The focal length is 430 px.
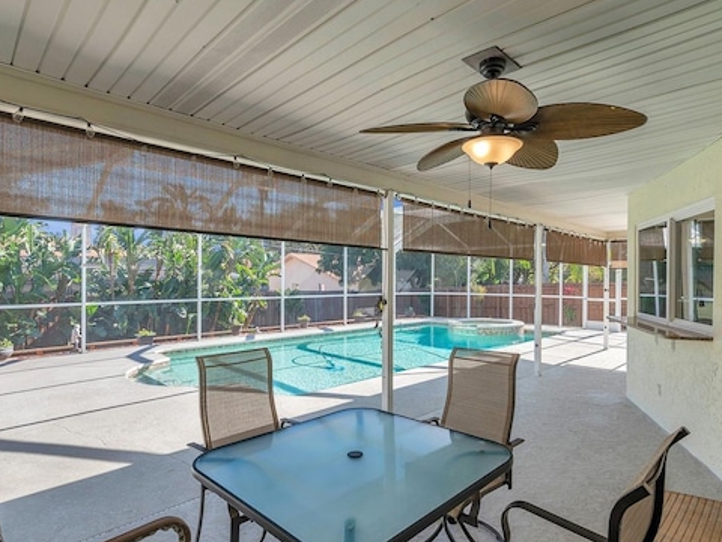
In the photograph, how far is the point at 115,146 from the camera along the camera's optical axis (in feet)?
8.76

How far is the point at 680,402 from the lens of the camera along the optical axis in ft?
12.1

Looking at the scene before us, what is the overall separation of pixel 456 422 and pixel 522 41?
2140 millimetres

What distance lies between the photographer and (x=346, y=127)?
3.04 meters

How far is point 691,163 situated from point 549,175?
116 cm

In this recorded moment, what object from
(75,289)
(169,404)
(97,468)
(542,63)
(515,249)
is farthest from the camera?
(75,289)

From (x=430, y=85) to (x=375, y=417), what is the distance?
1.95 m

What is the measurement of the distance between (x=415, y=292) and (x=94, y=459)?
38.6 feet

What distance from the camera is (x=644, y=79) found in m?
2.19

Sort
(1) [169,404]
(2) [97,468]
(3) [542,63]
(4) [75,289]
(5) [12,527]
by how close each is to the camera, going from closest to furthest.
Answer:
1. (3) [542,63]
2. (5) [12,527]
3. (2) [97,468]
4. (1) [169,404]
5. (4) [75,289]

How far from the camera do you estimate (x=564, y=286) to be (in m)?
12.6

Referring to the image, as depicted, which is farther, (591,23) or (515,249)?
(515,249)

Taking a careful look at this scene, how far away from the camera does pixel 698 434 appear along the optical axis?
11.1 ft

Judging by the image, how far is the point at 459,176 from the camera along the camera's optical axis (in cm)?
435

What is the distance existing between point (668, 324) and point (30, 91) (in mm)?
5175

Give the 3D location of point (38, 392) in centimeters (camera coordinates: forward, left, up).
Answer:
(572, 408, -155)

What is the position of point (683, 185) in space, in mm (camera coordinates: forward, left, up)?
(3689, -2897, 759)

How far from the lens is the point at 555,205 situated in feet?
19.4

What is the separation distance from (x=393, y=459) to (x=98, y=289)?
1023 cm

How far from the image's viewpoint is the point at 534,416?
4.54m

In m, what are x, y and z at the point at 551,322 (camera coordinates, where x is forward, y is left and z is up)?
(12.92, -5.91, -1.61)

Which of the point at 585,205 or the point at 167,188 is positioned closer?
the point at 167,188

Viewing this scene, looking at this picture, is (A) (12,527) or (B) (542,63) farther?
(A) (12,527)
